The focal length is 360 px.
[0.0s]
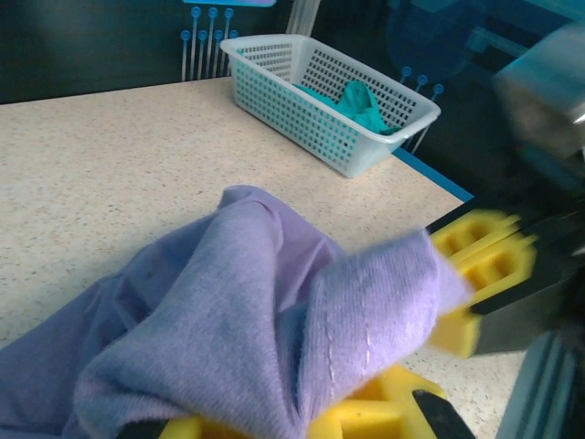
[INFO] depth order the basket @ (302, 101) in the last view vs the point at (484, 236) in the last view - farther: The basket @ (302, 101) in the last view
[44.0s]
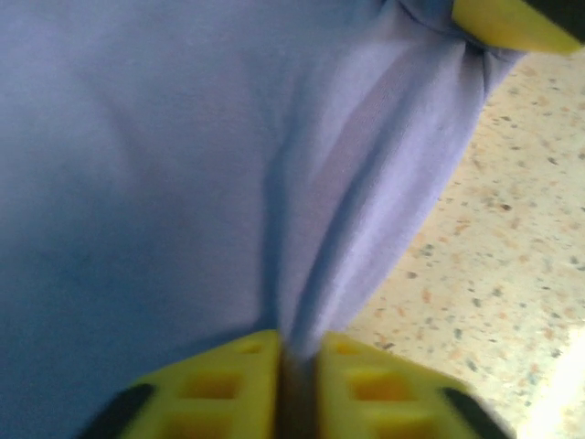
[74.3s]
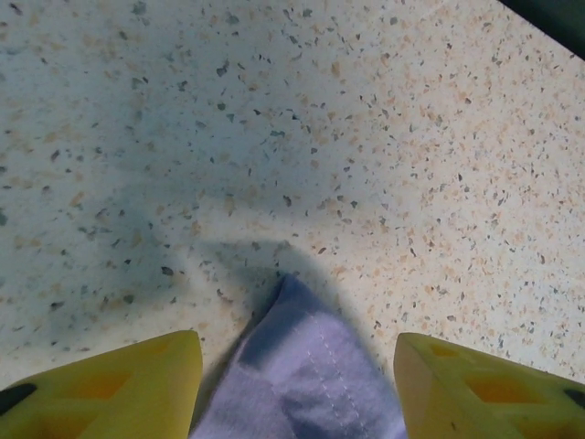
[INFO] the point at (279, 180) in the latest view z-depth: 12 cm
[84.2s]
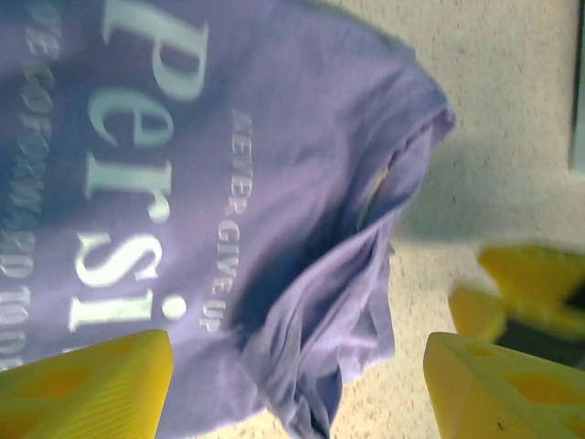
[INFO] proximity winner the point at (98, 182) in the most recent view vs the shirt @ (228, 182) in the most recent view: The point at (98, 182) in the most recent view
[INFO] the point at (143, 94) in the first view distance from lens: 61 cm
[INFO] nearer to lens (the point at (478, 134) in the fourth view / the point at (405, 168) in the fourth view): The point at (405, 168) in the fourth view
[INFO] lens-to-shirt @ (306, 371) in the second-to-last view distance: 12 cm
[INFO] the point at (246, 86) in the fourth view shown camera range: 18 cm
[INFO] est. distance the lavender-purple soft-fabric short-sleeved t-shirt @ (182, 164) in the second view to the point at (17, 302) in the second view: 6 cm
